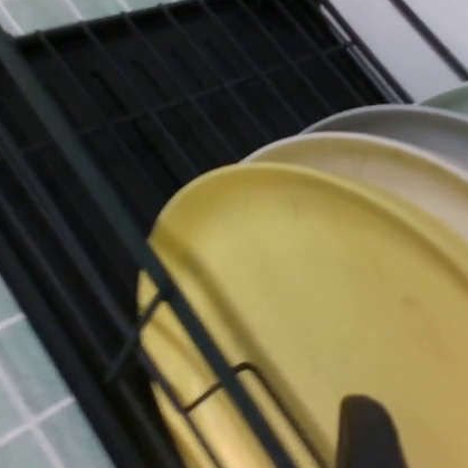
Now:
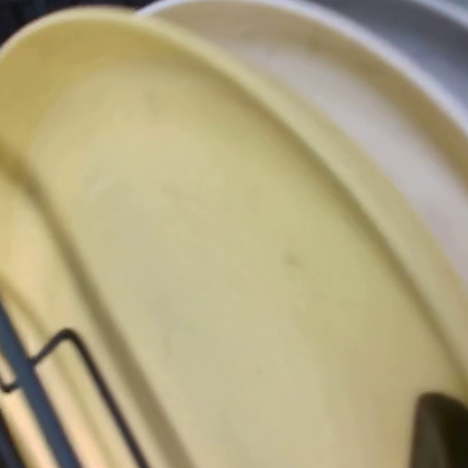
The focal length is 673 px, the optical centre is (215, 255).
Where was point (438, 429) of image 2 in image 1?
on the gripper
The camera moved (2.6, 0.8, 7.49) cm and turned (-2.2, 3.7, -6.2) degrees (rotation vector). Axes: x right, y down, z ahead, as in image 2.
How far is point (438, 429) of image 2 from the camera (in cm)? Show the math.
Match in image 1: it moves with the camera, so can't triangulate
Depth ≈ 9.9 cm
